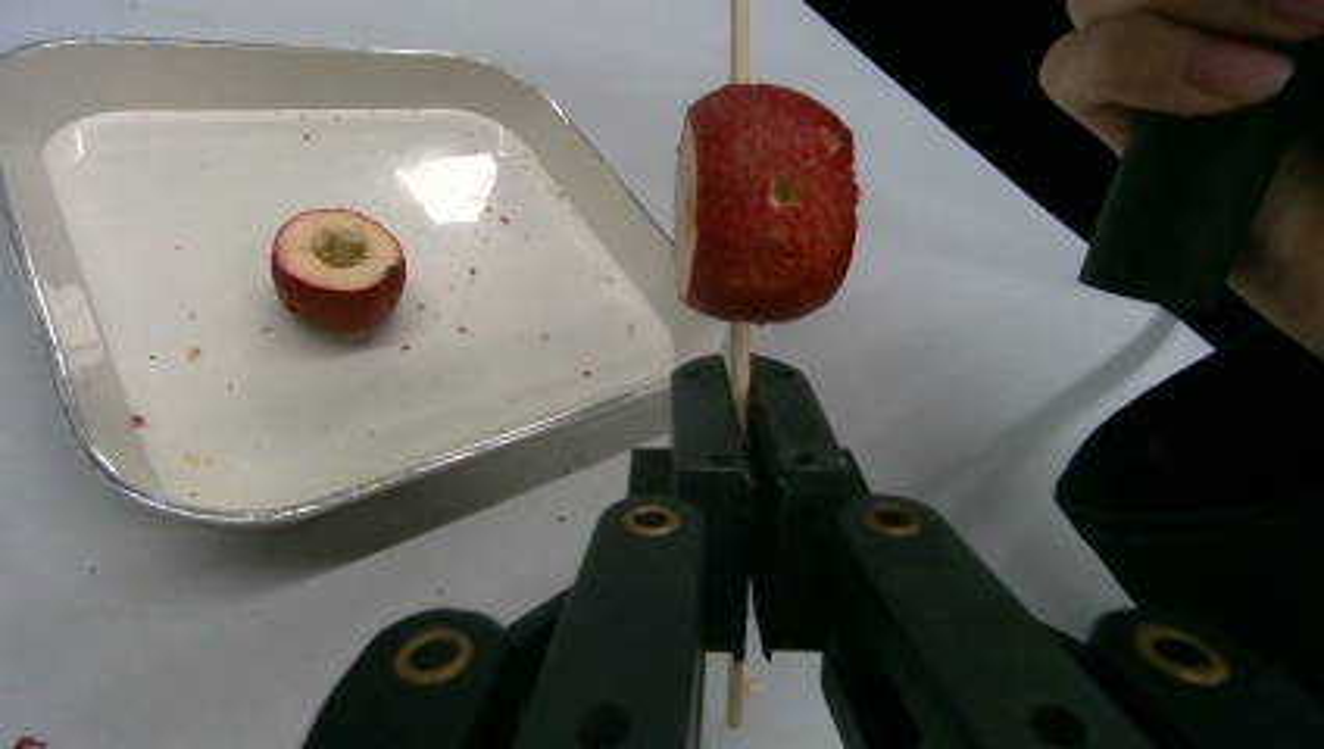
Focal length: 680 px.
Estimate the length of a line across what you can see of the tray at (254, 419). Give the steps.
Actual size ≈ 15.2 cm
Opposite edges: (37, 314), (613, 174)
Size in the image = √((613 − 37)² + (314 − 174)²) = 593 px
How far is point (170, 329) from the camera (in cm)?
14.9
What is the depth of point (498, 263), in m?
0.201
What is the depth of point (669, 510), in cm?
7.2
